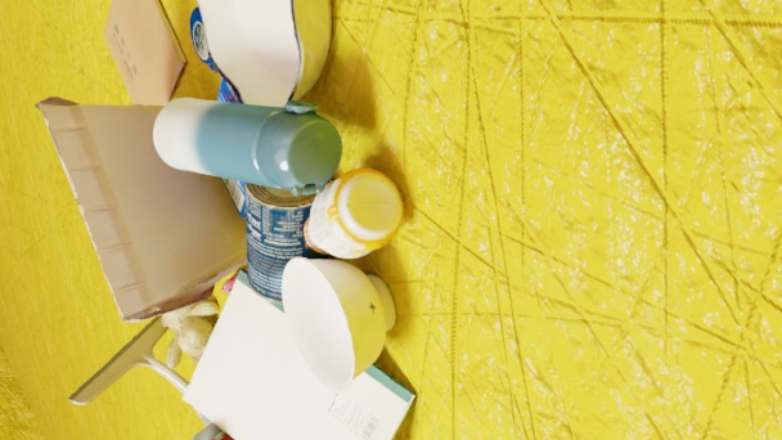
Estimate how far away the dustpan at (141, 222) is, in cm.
120.7
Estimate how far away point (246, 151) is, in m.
0.929
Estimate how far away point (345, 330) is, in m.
0.963
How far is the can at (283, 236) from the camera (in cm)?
103.6
